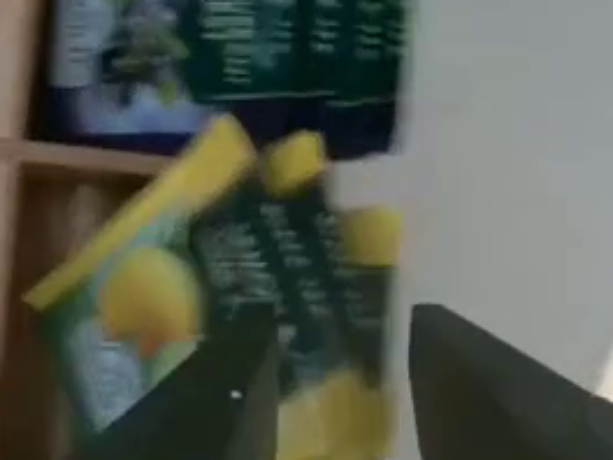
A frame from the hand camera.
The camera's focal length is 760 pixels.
Operator: Give me the depth of pixel <203, 8>.
Robot: Approximately 16.6 centimetres.
Operator: From this vantage point, how far off is pixel <189, 382>?
Robot: Approximately 7.7 centimetres.
Operator: Guess how far pixel <340, 300> is from the lens.
Robot: Approximately 14.1 centimetres.
Operator: Give the depth of pixel <577, 326> relative to the camera.
Robot: Approximately 25.7 centimetres.
Operator: Of pixel <493, 126> and pixel <289, 219>, is the latter farther from the camera? Yes or no?
Robot: No.
Operator: What's the z-distance of pixel <416, 24> from the camera?
Robot: Approximately 24.3 centimetres.
Operator: How far do you reckon pixel <577, 326> is from pixel <189, 382>?
Robot: Approximately 20.8 centimetres.
